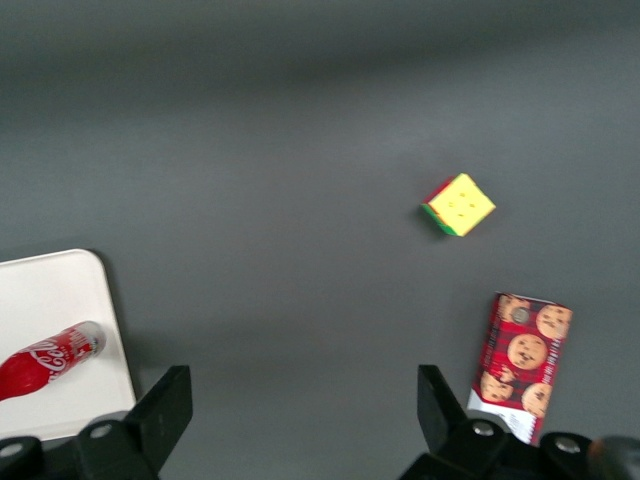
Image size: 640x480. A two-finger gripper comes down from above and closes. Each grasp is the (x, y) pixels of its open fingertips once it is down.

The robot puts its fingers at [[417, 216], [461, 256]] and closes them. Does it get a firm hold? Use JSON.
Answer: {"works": false, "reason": "slips"}

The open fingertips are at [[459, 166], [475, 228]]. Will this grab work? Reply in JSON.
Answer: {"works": true}

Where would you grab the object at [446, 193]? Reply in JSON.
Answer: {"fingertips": [[438, 175], [470, 235]]}

